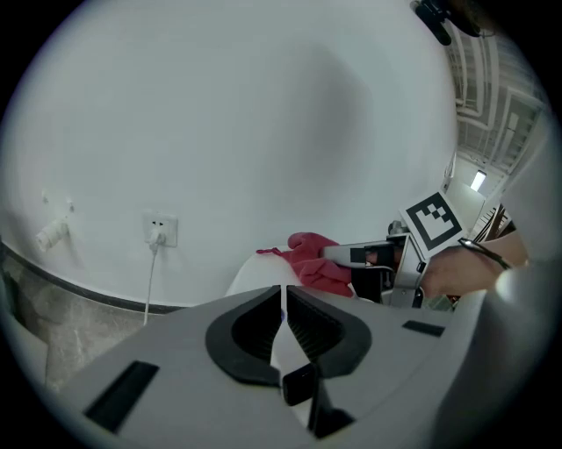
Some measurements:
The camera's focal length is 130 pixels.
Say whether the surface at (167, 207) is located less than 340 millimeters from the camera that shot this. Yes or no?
yes

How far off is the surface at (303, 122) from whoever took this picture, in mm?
243 millimeters

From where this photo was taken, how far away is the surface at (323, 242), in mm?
219 millimeters

